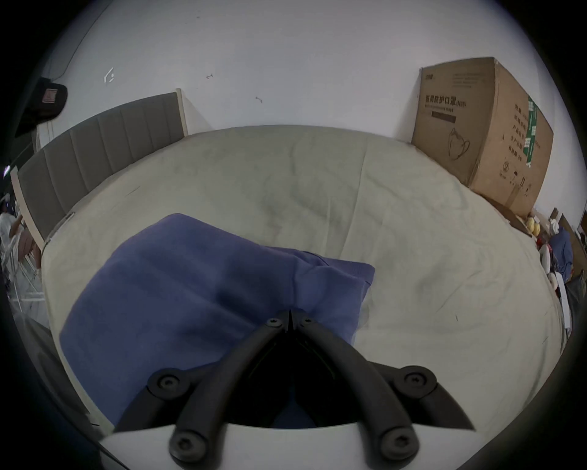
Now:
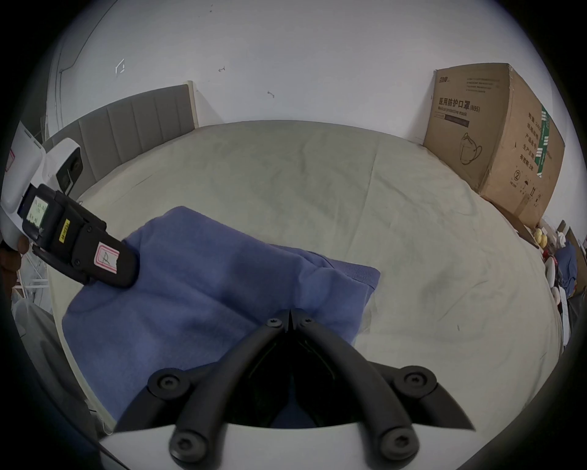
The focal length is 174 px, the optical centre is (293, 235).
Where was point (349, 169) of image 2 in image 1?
[339, 170]
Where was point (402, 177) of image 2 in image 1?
[392, 176]
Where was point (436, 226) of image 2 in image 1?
[427, 221]
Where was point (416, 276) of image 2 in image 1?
[411, 270]
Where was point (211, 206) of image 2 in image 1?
[204, 211]
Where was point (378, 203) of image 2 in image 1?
[369, 201]
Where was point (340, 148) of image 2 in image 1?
[329, 150]
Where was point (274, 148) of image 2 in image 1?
[264, 152]
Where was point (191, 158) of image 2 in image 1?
[182, 166]
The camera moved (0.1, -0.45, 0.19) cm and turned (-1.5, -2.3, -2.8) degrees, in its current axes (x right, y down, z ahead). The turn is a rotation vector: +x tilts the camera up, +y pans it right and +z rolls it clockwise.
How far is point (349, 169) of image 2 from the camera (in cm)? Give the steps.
Match in image 1: (339, 170)
Lens distortion: small
Corrected for the turn = (339, 170) rotated by (1.5, 2.3, 2.8) degrees = (350, 167)
Parallax in y = 167 − 169 = -2 px, too small to triangulate
Depth by eye ≈ 34.9 cm
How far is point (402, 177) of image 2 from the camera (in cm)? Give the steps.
Match in image 1: (392, 176)
Lens distortion: too large to triangulate
Depth by eye ≈ 34.2 cm
